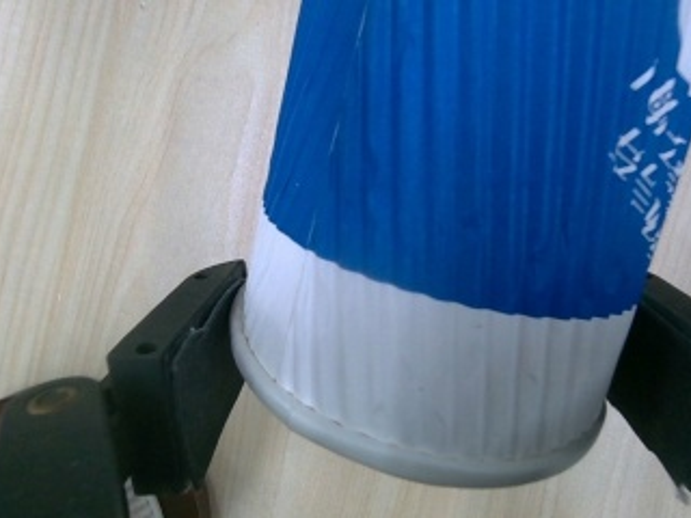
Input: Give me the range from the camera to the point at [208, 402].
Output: 0.080 m.
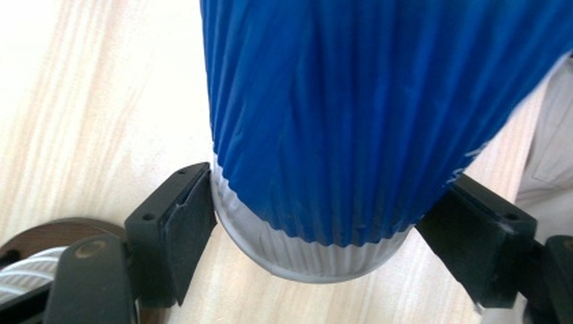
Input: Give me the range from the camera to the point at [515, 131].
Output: 0.201 m.
